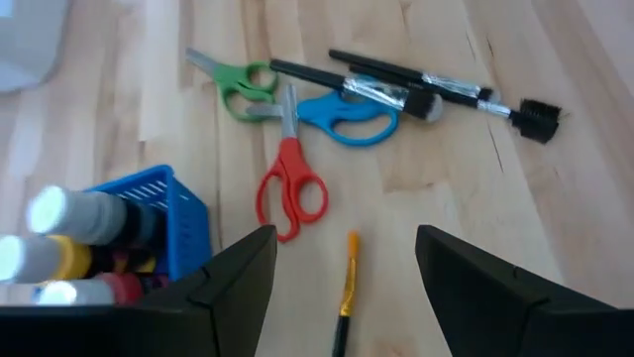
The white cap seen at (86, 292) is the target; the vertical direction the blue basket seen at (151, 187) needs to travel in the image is down.
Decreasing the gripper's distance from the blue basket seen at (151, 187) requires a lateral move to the left.
